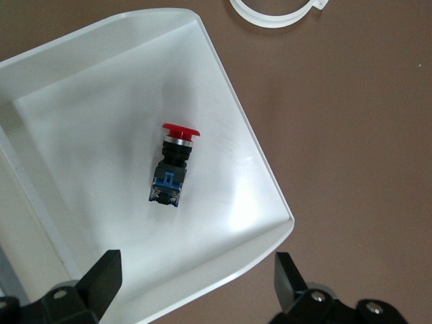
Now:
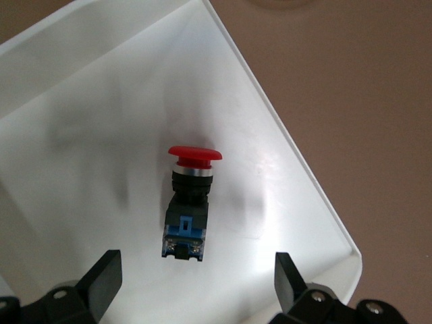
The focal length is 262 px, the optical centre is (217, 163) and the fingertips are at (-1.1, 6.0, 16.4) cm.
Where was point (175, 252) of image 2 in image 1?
[158, 199]
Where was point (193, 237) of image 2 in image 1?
[173, 188]
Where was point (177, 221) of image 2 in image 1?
[163, 175]
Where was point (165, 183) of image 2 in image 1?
[156, 151]
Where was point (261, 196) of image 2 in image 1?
[226, 171]
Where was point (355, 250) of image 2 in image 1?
[291, 217]
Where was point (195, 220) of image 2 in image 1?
[175, 176]
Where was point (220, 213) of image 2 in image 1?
[194, 179]
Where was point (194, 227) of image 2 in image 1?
[174, 181]
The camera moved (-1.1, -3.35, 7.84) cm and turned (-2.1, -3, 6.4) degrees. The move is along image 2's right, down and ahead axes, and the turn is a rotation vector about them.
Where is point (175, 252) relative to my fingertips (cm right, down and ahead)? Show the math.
Same point in image 1: (158, 199)
Lens distortion: small
Without the rotation = (158, 199) rotated by (2.1, 3, -6.4) degrees = (176, 194)
Parallax in y = 194 − 252 = -58 px
Pixels from centre = 194 − 163 = 31 px
Depth = (focal length × move down − pixels from centre × move ahead) / parallax = (262 × (-3.35) − 31 × 7.84) / (-58) = (-877.7 − 243.04) / (-58) = -1120.74 / (-58) = 19.3 cm
Right of the camera = (x − centre x) × depth / focal length = (175 − 217) × 19.3 / 262 = -3.1 cm
Down from the camera = (y − centre y) × depth / focal length = (252 − 163) × 19.3 / 262 = 6.6 cm
Offset = (right, down, depth) − fingertips = (-3.1, 6.6, 19.3) − (-1.1, 6.0, 16.4) = (-2.0, 0.6, 2.9) cm
Between the fingers? no
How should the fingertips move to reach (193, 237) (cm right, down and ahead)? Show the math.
Same point in image 1: (173, 188)
Lens distortion: small
Without the rotation = (173, 188) rotated by (2.1, 3, -6.4) degrees = (190, 182)
Parallax in y = 182 − 237 = -55 px
Pixels from centre = 182 − 163 = 19 px
Depth = (focal length × move down − pixels from centre × move ahead) / parallax = (262 × (-3.35) − 19 × 7.84) / (-55) = (-877.7 − 148.96) / (-55) = -1026.66 / (-55) = 18.7 cm
Right of the camera = (x − centre x) × depth / focal length = (193 − 217) × 18.7 / 262 = -1.7 cm
Down from the camera = (y − centre y) × depth / focal length = (237 − 163) × 18.7 / 262 = 5.3 cm
Offset = (right, down, depth) − fingertips = (-1.7, 5.3, 18.7) − (-1.1, 6.0, 16.4) = (-0.6, -0.7, 2.3) cm
Between the fingers? no
